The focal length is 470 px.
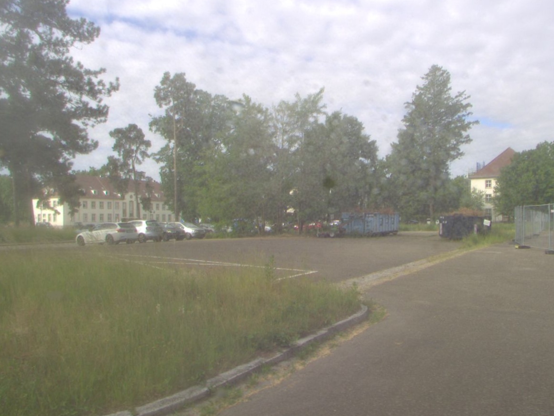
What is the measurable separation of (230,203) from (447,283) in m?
24.4

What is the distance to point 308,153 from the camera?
34.7 m

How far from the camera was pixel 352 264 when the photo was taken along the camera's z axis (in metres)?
15.3

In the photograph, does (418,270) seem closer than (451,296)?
No

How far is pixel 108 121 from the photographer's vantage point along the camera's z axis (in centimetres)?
2312

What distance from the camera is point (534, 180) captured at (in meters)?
69.5

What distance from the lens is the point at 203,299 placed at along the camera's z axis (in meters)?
6.84

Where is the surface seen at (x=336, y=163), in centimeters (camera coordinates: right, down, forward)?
(419, -298, 3263)

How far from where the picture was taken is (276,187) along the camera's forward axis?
32.3 meters

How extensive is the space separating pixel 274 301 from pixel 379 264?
8.85m

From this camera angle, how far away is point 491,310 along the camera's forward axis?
7581mm

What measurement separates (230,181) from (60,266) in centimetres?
2916

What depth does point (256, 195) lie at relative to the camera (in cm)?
3370

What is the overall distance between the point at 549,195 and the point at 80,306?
246 feet

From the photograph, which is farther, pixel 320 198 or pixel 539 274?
pixel 320 198

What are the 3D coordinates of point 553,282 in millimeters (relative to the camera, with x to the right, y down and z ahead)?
(6544, 1698, 10864)

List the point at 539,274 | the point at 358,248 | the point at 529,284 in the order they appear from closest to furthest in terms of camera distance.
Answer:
the point at 529,284 < the point at 539,274 < the point at 358,248

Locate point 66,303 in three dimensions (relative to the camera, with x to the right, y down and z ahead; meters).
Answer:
(-2.70, 1.19, 6.09)

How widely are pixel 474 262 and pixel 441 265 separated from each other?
5.21 ft

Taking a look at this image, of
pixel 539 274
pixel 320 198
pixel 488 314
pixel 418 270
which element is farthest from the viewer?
pixel 320 198

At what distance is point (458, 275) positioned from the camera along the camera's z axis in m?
12.5

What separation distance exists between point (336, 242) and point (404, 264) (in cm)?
1119

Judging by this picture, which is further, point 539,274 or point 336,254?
point 336,254
